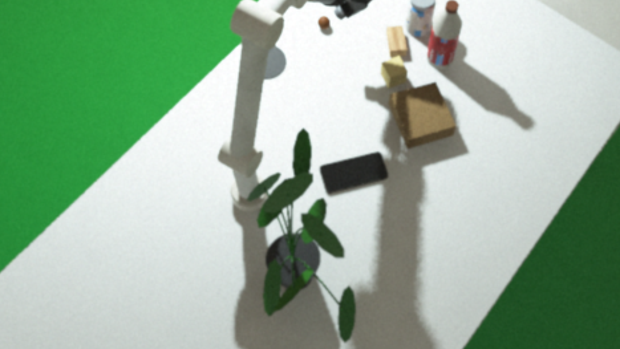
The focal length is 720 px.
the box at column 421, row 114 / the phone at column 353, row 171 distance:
0.20 metres
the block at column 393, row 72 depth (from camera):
1.66 metres
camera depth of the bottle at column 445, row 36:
1.60 metres
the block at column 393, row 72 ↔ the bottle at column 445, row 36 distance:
0.15 metres
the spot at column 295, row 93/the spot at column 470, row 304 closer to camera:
the spot at column 470, row 304
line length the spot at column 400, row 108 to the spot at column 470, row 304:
0.47 metres
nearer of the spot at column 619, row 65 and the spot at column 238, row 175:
the spot at column 238, row 175
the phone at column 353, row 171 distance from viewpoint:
1.60 metres
